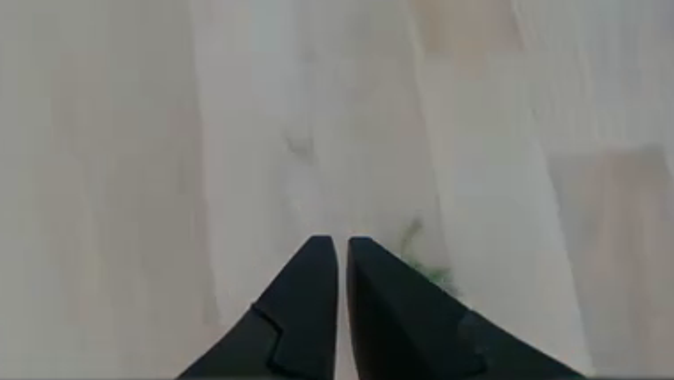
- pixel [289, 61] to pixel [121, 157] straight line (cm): 8.2
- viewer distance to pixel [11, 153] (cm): 23.4
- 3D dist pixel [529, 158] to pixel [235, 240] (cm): 12.3
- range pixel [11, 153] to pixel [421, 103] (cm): 17.5
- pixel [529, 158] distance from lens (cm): 23.8
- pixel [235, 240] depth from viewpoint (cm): 23.1
